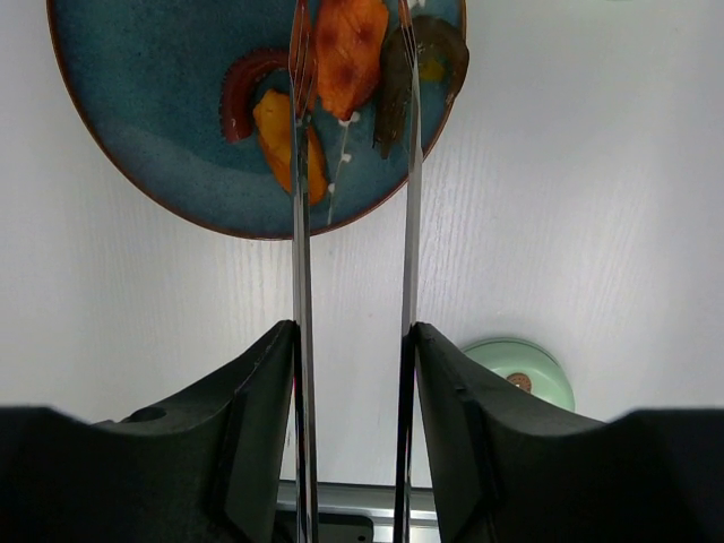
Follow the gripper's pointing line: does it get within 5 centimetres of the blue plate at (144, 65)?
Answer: No
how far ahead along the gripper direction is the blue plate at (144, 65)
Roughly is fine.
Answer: 0.16 metres
